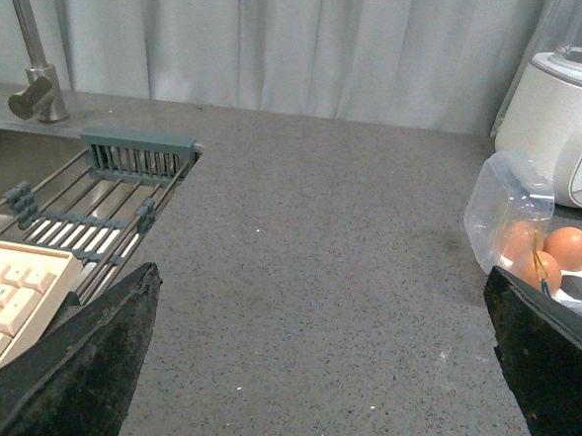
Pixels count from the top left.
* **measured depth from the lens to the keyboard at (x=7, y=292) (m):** 0.31
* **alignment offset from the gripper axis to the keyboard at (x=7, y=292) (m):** 0.23 to the left; 0.15 down
